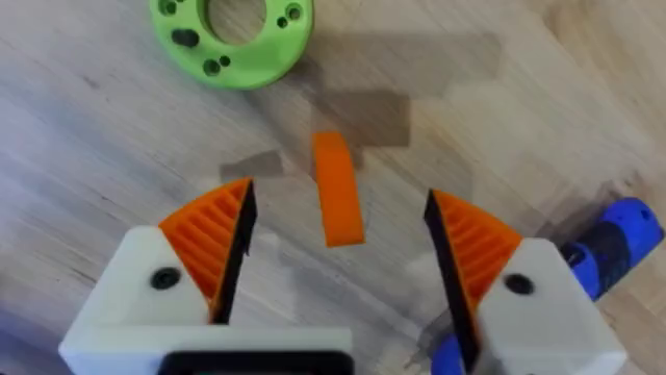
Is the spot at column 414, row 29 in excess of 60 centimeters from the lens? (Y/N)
N
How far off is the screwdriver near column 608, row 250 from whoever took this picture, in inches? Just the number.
10.7
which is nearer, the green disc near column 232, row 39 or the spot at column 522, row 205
green disc near column 232, row 39
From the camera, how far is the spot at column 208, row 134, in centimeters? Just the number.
25.2
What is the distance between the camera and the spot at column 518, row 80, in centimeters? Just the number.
26.4
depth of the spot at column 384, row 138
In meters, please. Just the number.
0.265
